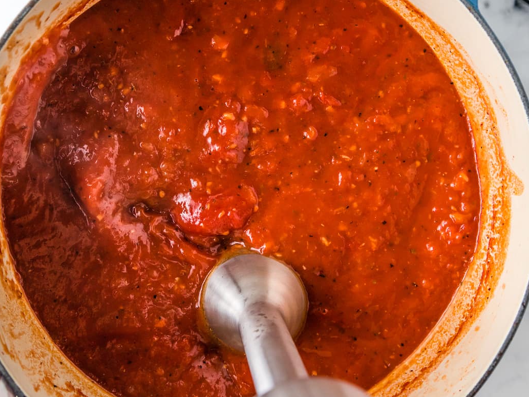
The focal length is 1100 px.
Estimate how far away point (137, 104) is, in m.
0.558
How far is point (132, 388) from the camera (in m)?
0.574
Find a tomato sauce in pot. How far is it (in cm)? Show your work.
Location: (236, 172)
Edge pixels: (4, 209), (472, 143)
Size in the image = √((472 - 4)² + (209 - 143)²) = 473 px
Physical size ≈ 24.3 cm
Depth = focal length · physical size / size in the image = 1100 · 24.3 / 473 = 56.5 cm
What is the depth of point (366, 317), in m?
0.573
